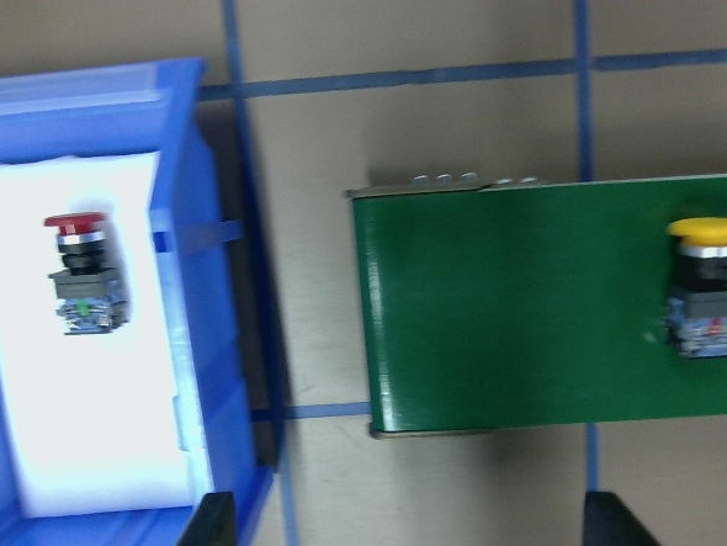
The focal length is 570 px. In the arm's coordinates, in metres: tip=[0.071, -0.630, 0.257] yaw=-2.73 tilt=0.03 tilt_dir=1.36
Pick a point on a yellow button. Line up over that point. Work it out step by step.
Yellow button: pixel (696, 231)
Spot straight below the gripper: (398, 349)
Error right in the picture ≈ 0.168 m
Error up in the picture ≈ 0.070 m
Picture right, in the arm's axes = (cos(yaw), sin(yaw)) = (cos(-2.73), sin(-2.73)) = (-0.916, -0.400)
Picture up, in the arm's axes = (-sin(yaw), cos(yaw)) = (0.400, -0.916)
Move = error right × picture right + error up × picture up = 0.168 × (-0.916, -0.400) + 0.070 × (0.400, -0.916) = (-0.126, -0.131) m
Target = tip + move = (0.071, -0.630) + (-0.126, -0.131) = (-0.055, -0.761) m
Length of the move = √((-0.126)² + (-0.131)²) = 0.182 m
Already lined up (within 0.02 m)? 0.182 ≥ 0.02, so no
